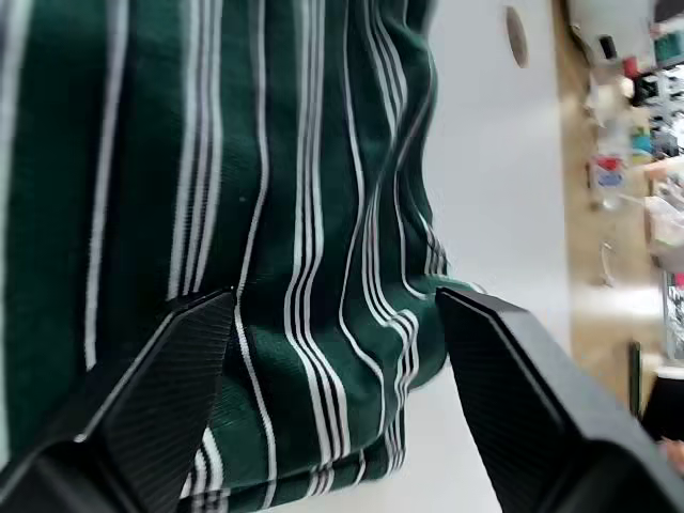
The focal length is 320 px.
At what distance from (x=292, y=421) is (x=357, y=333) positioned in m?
0.039

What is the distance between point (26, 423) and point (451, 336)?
101 millimetres

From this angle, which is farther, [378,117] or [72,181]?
[378,117]

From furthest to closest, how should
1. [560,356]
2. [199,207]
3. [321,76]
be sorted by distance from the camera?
[321,76], [199,207], [560,356]

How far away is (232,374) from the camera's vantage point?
0.318ft

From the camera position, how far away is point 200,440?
3.12 inches

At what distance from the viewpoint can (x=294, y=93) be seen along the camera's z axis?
109mm

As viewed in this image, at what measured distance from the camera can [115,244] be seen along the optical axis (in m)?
0.078

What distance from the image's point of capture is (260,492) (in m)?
0.101

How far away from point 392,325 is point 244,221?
75mm

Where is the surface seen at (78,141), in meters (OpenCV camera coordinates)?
(-0.058, -0.029, 0.071)

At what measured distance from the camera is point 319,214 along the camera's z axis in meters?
0.118

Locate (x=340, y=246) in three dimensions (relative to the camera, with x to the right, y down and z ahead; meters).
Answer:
(-0.001, -0.012, 0.124)

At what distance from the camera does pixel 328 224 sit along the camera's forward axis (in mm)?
121

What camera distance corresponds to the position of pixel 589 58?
0.475m

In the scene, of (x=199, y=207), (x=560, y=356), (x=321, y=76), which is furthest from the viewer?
(x=321, y=76)

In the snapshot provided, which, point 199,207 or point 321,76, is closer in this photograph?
point 199,207

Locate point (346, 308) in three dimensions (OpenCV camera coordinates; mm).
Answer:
(2, 13, 126)

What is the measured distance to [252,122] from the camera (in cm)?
9.7

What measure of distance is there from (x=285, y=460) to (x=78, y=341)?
0.066 metres

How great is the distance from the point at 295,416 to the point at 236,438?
0.061 feet

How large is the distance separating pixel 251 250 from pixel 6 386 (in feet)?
0.209

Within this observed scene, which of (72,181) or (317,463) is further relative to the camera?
(317,463)
